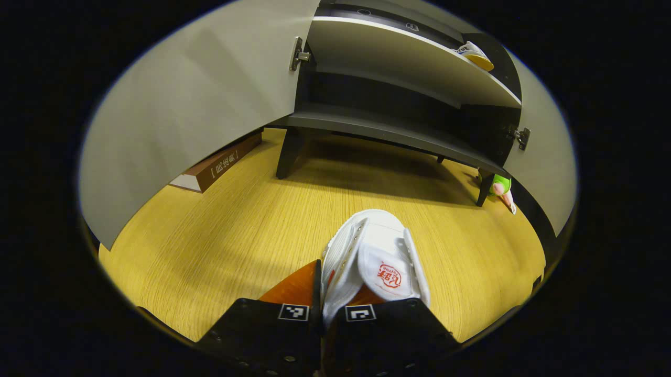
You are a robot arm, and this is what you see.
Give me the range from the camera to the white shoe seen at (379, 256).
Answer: 4.8 inches
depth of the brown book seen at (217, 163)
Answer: 10.1 inches
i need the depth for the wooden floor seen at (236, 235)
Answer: 6.8 inches
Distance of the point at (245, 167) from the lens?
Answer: 12.0 inches
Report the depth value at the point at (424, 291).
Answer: 3.3 inches
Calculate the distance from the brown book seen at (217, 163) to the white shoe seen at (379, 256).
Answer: 12.3 inches
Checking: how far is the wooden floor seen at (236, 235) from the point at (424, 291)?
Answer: 8.0 inches
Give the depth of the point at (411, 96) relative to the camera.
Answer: 14.1 inches
